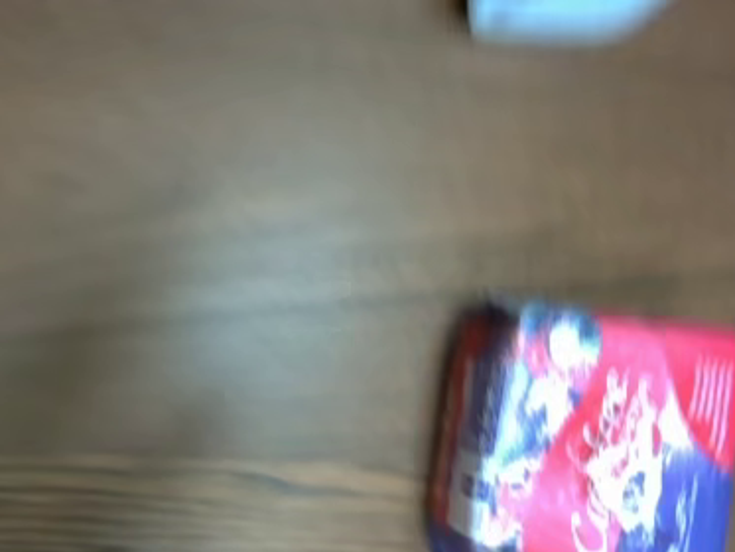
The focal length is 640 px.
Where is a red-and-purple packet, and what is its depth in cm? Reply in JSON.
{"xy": [592, 432], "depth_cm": 25.8}
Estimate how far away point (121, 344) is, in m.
0.275
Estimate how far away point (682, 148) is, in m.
0.326
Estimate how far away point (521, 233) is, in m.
0.310
